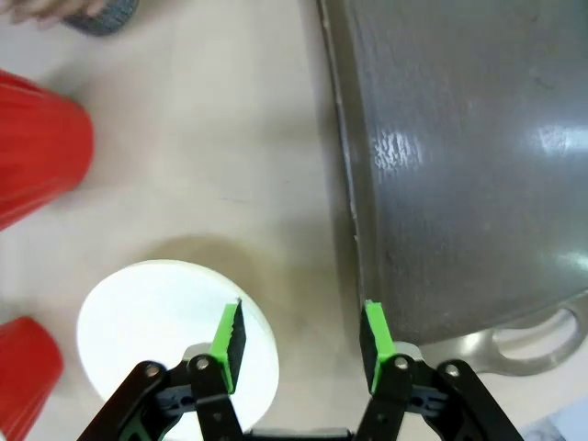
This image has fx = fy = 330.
The distance from the camera to the tray located at 459,165 comes out to 181 mm.
Comparing point 206,84 and point 91,389, the smaller distance from the camera belongs to point 206,84.
The distance from the tray located at 459,165 to point 192,312 is 174 mm.
As the crow flies, point 206,84 to point 57,67 is 116 mm.
